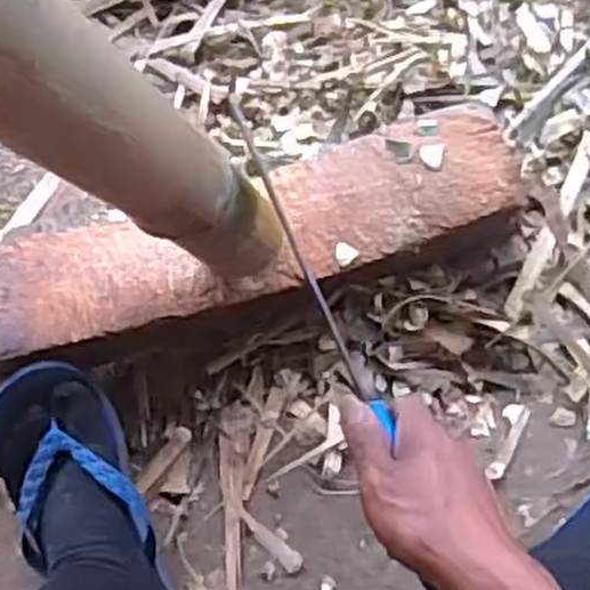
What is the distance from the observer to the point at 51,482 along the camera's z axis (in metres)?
0.69

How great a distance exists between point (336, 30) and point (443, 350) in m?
0.36

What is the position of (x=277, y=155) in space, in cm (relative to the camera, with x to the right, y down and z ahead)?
(-1.6, -13.0, 83.3)

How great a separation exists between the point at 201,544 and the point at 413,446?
0.30 meters

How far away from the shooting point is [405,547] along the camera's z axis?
1.486 ft

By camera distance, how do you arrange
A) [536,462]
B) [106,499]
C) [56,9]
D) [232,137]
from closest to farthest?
[56,9]
[106,499]
[536,462]
[232,137]

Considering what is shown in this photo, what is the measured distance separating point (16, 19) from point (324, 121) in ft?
1.77

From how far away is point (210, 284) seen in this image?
28.03 inches

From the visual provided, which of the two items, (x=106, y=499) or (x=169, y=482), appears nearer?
(x=106, y=499)

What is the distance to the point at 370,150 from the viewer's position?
73.9 centimetres

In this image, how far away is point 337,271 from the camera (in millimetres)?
722

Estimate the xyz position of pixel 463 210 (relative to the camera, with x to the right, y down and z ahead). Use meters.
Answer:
(0.134, -0.067, 0.714)

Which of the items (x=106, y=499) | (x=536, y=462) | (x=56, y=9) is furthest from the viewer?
(x=536, y=462)

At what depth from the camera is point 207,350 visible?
0.78m

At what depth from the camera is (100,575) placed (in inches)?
24.49

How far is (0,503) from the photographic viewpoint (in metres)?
0.76

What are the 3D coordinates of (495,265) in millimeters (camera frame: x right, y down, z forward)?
(169, -25, 761)

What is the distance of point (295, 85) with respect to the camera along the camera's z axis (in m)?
0.88

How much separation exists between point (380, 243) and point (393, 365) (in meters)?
0.11

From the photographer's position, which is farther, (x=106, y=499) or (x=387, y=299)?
(x=387, y=299)

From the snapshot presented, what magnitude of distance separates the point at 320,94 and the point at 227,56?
0.12m

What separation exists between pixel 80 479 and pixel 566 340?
42.0 centimetres

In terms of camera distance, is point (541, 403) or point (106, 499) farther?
point (541, 403)
